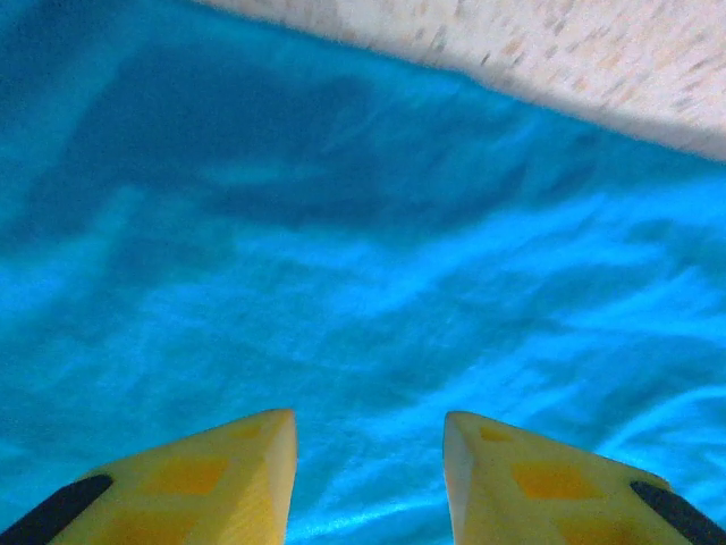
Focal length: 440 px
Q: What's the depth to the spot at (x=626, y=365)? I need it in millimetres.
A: About 160 mm.
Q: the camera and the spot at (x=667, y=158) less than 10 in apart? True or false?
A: True.
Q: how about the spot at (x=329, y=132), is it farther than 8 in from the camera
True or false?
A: False.
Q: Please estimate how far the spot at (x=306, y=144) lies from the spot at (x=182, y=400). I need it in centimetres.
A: About 8.5 cm.
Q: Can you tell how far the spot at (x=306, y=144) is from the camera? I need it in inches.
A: About 5.0 in.
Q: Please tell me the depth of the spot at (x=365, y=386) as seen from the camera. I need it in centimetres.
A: About 14.4 cm.
